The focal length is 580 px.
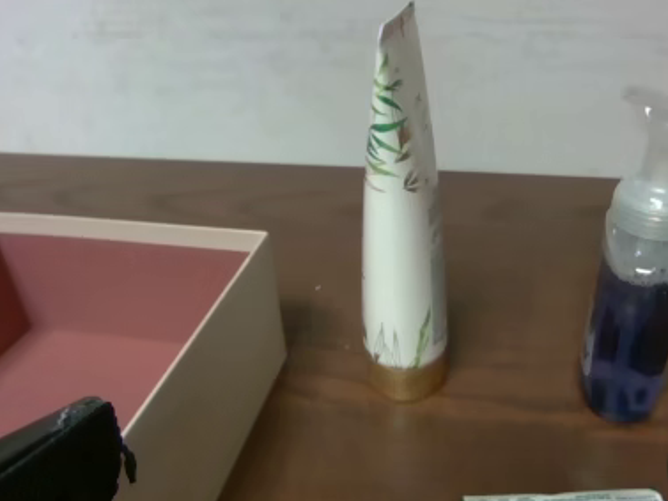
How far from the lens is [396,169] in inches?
10.39

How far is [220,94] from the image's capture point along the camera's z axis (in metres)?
0.628

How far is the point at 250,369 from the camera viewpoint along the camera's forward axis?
316mm

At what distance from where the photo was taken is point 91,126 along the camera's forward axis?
0.693 meters

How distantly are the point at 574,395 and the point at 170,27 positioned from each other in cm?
52.2

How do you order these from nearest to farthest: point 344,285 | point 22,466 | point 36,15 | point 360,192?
point 22,466
point 344,285
point 360,192
point 36,15

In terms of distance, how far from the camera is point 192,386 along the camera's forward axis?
9.82 inches

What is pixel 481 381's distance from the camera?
1.119ft

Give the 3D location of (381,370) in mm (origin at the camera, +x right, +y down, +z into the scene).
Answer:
(28, 68, 327)

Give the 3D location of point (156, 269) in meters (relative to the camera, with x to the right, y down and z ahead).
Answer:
(-0.106, 0.012, 0.361)

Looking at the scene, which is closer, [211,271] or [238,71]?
[211,271]

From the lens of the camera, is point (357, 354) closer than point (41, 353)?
Yes

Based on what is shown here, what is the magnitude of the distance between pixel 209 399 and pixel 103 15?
0.503m

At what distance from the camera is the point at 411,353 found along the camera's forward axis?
314 millimetres

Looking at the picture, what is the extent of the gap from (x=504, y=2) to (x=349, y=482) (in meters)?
0.433

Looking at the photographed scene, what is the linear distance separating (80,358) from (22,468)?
33.5 cm

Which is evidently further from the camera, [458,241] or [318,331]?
[458,241]

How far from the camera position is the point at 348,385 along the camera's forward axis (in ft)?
1.142

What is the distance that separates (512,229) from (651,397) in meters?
0.225

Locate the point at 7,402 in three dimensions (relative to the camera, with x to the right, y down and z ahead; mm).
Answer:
(-191, 90, 359)

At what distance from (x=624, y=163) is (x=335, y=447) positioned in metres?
0.428

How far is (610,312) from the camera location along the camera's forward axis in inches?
11.03

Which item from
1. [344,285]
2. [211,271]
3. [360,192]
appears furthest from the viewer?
[360,192]
